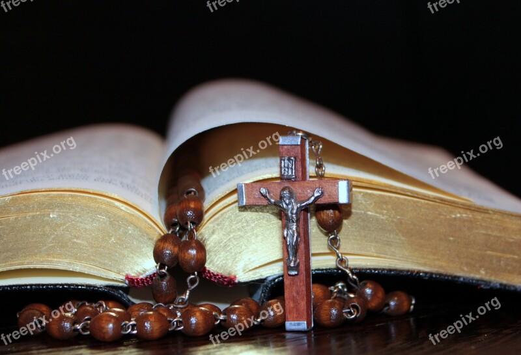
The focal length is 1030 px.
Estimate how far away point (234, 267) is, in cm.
27.7
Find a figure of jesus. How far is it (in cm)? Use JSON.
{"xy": [291, 220], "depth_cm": 26.8}
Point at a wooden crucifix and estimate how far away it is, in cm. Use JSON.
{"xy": [295, 221], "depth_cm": 26.8}
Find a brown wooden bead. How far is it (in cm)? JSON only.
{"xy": [197, 321], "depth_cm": 26.3}
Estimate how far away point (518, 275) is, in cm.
28.4
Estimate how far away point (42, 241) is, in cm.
27.8
